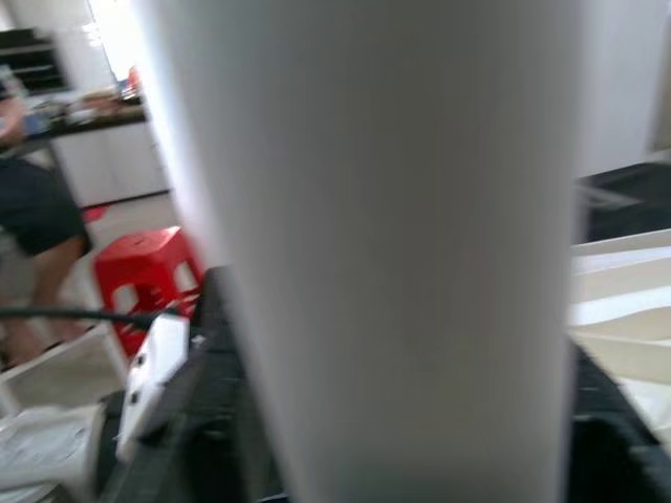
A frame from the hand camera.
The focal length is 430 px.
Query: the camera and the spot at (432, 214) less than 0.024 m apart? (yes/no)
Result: No.
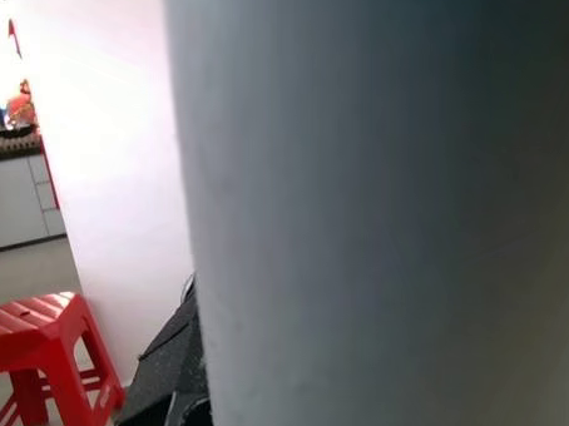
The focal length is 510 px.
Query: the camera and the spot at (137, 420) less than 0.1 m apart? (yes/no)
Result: Yes.
